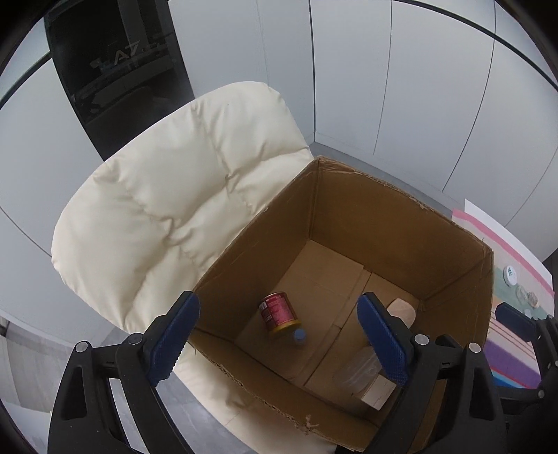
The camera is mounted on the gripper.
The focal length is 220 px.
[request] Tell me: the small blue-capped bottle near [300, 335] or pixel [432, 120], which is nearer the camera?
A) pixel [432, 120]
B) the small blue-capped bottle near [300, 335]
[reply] B) the small blue-capped bottle near [300, 335]
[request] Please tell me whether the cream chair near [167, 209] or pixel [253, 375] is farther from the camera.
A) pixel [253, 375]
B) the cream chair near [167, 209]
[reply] B) the cream chair near [167, 209]
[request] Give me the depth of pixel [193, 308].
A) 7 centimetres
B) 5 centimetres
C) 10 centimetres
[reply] C) 10 centimetres
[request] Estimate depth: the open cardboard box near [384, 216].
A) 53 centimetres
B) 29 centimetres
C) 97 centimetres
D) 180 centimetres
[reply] B) 29 centimetres
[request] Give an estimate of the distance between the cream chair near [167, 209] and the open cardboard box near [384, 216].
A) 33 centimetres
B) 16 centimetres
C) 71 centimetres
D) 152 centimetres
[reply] A) 33 centimetres
